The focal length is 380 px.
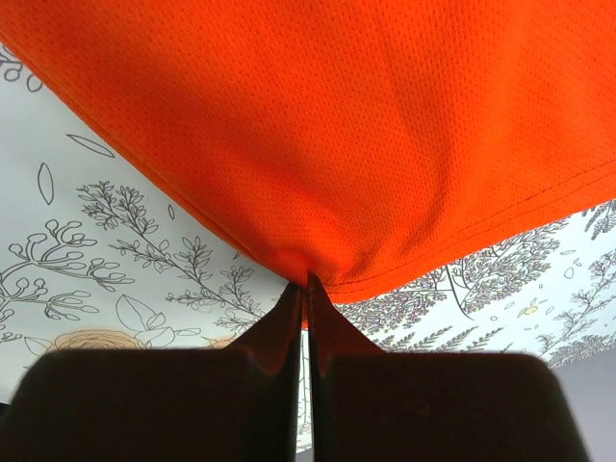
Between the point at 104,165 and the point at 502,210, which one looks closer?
the point at 104,165

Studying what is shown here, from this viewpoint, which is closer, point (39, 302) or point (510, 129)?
point (510, 129)

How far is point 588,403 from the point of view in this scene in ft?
0.990

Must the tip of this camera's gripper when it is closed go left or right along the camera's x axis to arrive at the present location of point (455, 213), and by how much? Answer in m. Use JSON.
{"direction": "right", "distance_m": 0.051}

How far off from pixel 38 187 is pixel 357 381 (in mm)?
105

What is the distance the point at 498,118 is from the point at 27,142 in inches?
4.85

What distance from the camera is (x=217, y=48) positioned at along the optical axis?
0.266 feet

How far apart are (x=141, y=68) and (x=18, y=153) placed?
4.0 centimetres

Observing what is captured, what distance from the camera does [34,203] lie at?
0.103m

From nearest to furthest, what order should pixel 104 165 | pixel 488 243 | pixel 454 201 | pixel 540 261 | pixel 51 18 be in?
pixel 51 18
pixel 104 165
pixel 454 201
pixel 488 243
pixel 540 261

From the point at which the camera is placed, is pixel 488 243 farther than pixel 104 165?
Yes

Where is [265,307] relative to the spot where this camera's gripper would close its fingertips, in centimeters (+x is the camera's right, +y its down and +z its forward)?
(-1.7, 1.1, 0.9)

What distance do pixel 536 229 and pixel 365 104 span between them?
4.00 inches

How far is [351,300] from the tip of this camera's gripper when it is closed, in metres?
0.022

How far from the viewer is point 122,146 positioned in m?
0.094

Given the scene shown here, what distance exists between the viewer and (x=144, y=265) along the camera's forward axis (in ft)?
0.420

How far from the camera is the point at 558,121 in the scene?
0.111 m

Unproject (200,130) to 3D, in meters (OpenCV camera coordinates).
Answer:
(-0.027, -0.026, 0.095)

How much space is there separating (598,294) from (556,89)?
156mm

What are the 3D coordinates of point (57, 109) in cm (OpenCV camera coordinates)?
(-5.8, -2.9, 8.6)

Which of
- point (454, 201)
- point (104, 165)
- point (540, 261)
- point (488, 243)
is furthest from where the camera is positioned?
point (540, 261)

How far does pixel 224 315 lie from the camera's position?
15.7 cm

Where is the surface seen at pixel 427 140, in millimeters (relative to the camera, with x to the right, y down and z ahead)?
(34, -27, 106)

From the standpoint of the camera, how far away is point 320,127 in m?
0.099

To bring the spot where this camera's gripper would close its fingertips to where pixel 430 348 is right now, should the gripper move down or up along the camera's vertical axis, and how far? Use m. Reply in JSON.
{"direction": "down", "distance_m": 0.047}

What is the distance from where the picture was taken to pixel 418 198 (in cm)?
12.0
